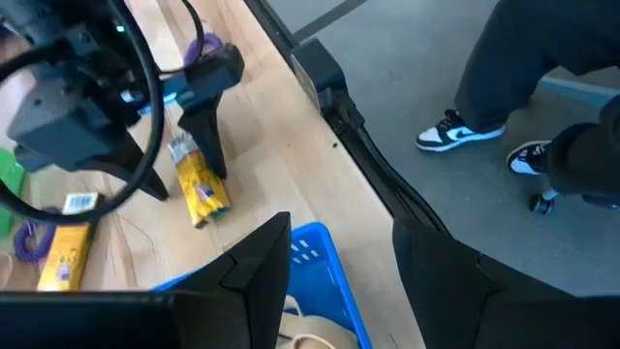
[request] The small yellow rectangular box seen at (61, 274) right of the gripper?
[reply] No.
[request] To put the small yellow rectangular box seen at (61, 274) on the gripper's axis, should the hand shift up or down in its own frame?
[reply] Down.
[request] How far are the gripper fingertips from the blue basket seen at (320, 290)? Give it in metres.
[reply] 0.138 m.
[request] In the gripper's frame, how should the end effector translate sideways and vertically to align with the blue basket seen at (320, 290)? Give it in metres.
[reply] Left by 0.005 m; down by 0.102 m.
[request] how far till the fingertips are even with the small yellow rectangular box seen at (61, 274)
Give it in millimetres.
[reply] 135 mm.
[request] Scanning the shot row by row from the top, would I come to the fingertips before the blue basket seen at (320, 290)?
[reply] Yes.
